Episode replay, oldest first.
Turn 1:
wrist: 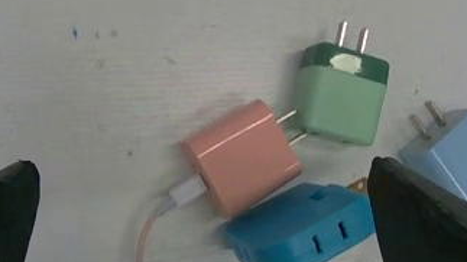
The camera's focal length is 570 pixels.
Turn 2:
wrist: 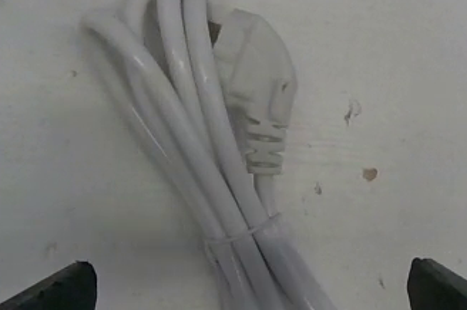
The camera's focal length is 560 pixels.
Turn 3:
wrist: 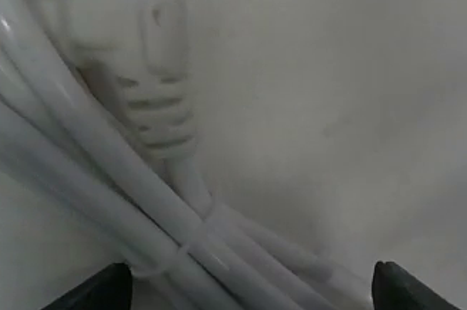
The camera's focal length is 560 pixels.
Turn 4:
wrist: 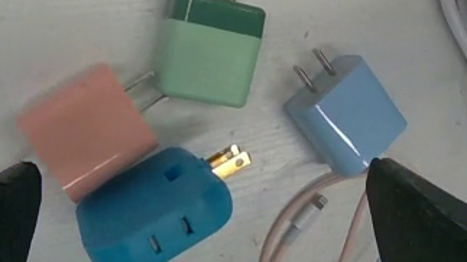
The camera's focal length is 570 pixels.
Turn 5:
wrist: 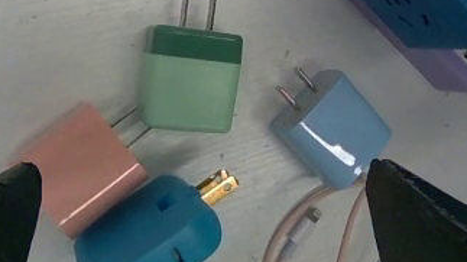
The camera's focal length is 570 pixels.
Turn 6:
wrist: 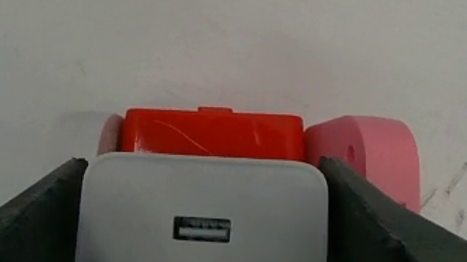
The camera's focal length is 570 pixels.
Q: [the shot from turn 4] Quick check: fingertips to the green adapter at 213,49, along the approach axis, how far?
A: Approx. 8.6 centimeters.
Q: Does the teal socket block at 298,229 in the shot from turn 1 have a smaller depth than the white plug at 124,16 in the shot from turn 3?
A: No.
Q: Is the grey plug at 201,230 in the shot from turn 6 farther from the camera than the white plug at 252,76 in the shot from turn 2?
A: No.
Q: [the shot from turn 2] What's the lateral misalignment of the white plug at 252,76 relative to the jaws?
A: Left by 0.2 centimeters.
